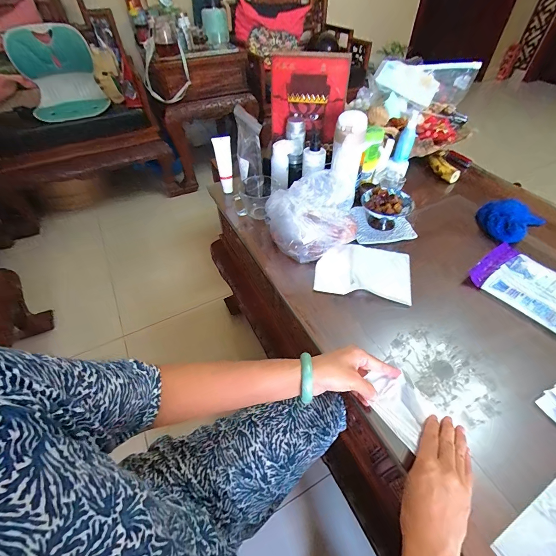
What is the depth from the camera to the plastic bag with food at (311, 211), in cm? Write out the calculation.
Opposite edges: (275, 244), (349, 208)
Actual span parallel to the image plane ≈ 17.7 cm
Span in the image = √((349 − 275)² + (244 − 208)²) = 82 px
Focal length ≈ 290 px
Distance = focal length × actual span / span in the image = 290 × 17.7 / 82 = 62.6 cm
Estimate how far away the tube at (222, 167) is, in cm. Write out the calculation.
Opposite edges: (220, 136), (227, 194)
Actual span parallel to the image plane ≈ 15.4 cm
Span in the image = √((227 − 220)² + (194 − 136)²) = 58 px
Distance = focal length × actual span / span in the image = 290 × 15.4 / 58 = 77.0 cm
